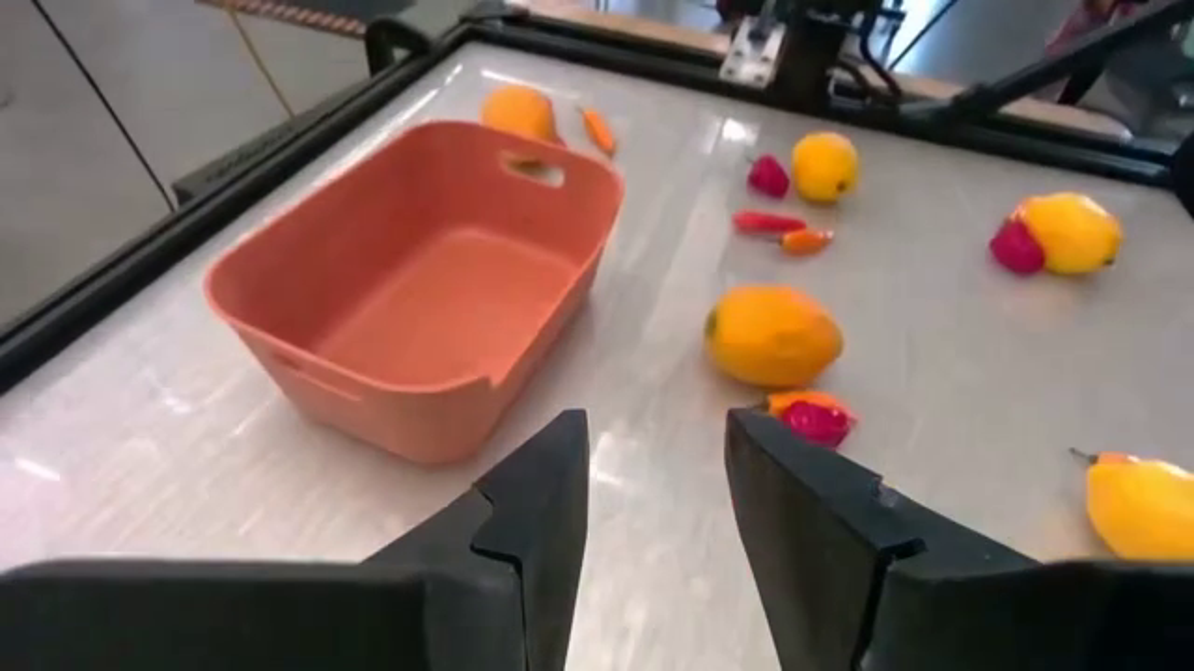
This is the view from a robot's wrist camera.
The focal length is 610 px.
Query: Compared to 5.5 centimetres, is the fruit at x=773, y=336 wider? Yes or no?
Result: yes
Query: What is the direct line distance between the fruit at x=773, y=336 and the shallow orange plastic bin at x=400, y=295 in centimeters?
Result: approx. 22.8 centimetres
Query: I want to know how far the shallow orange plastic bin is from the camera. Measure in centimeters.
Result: approx. 38.0 centimetres
